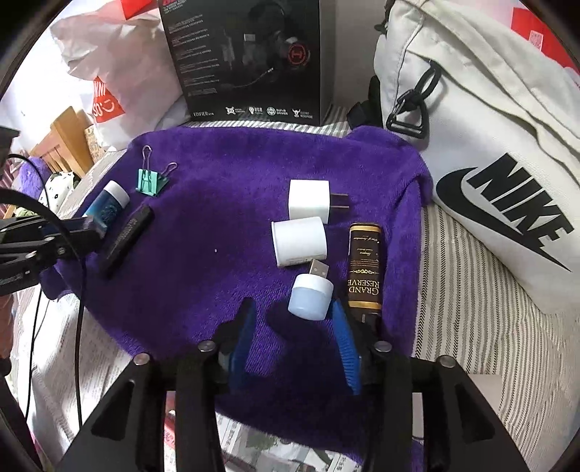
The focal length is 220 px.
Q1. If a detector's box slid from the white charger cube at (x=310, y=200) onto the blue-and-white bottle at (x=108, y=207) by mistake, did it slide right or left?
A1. Left

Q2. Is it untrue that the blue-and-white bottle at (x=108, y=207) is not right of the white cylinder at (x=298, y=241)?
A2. No

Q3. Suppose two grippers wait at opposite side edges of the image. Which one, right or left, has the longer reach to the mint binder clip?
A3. Right

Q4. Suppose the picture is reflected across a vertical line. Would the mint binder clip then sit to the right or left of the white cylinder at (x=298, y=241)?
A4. Right

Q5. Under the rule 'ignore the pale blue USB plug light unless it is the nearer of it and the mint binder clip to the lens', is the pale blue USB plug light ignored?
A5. No

